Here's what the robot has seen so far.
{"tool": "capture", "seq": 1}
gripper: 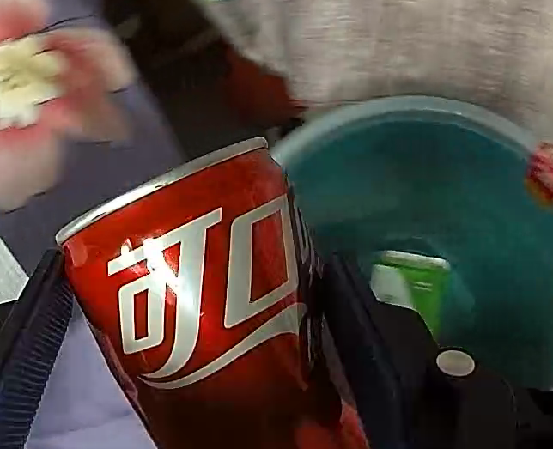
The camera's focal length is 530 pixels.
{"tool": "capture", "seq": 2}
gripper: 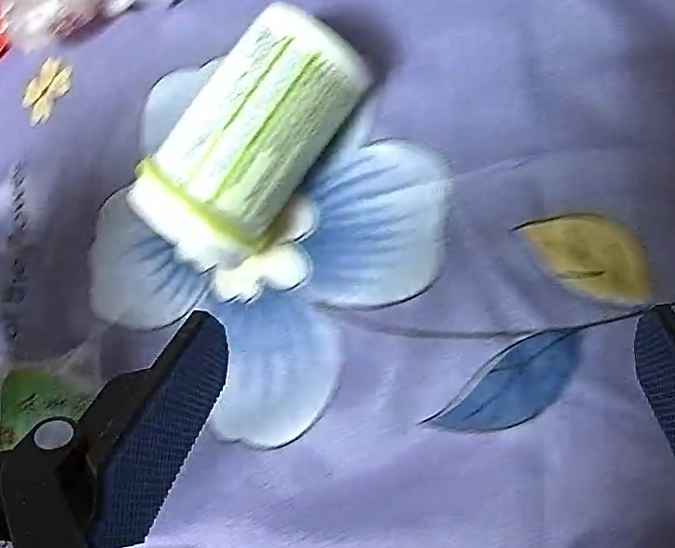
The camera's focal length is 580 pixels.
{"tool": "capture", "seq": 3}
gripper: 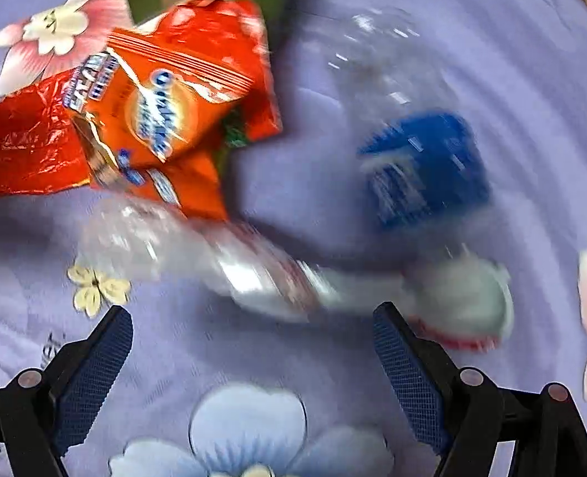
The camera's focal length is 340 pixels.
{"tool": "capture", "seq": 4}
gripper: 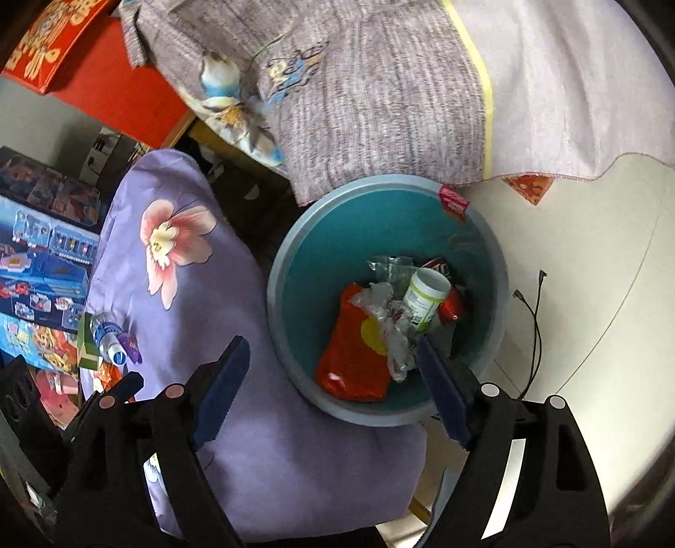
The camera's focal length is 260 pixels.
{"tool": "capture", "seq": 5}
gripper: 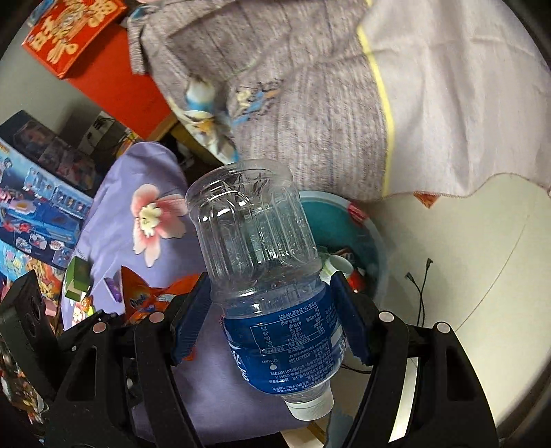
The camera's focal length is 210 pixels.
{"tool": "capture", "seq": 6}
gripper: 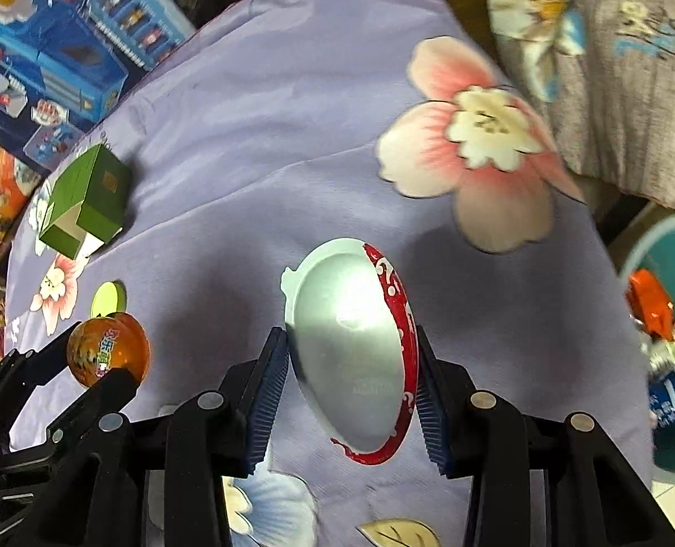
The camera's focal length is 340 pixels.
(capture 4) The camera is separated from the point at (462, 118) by 18.9 centimetres.
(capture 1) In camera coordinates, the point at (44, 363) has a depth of 9.2 centimetres.
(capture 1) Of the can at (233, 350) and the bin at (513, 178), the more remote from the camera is the bin.
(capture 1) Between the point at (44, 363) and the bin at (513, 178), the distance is 31.4 centimetres.
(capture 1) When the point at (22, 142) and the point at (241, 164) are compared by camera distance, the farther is the point at (22, 142).
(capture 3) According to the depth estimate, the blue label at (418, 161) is 13.8 centimetres from the camera.
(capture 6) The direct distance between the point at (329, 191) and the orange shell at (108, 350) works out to 17.4 centimetres.
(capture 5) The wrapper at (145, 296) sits 14.9 centimetres from the camera.
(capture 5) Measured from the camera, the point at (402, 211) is 62.6 centimetres away.
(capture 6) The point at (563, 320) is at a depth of 15.3 centimetres.
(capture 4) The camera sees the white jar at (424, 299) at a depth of 30.7 centimetres.
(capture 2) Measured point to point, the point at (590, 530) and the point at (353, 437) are 9.2 centimetres apart.
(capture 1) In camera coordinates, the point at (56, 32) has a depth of 30.7 centimetres.
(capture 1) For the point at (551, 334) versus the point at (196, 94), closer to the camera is the point at (551, 334).
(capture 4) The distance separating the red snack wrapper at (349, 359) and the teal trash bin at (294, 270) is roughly 11.7 centimetres.
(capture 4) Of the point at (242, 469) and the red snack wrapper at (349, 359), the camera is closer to the point at (242, 469).
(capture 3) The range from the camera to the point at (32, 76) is 18.7 centimetres.
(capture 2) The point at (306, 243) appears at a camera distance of 22.4 centimetres.
